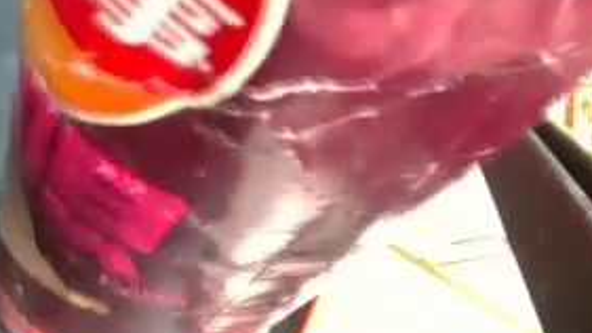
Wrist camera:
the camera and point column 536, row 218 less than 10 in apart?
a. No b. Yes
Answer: b
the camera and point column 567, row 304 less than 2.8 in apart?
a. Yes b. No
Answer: b
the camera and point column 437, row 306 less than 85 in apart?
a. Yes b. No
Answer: a
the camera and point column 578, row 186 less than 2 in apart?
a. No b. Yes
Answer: a
